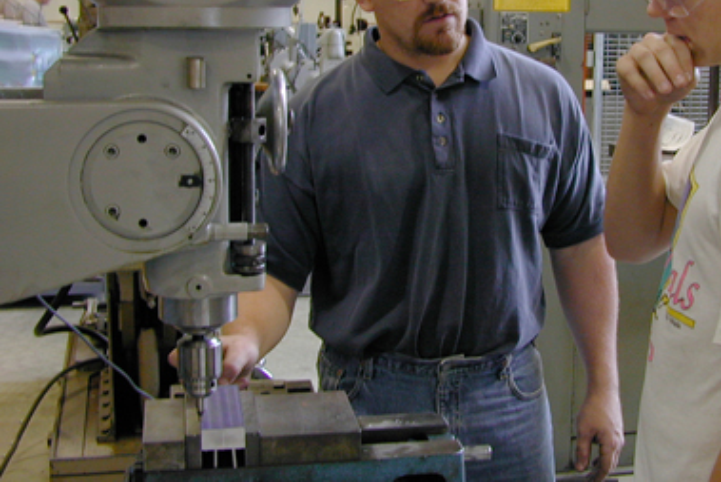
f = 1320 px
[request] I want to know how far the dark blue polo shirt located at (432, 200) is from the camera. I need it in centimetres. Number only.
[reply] 182.7
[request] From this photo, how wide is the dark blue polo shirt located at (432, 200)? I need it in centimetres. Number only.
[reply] 47.3
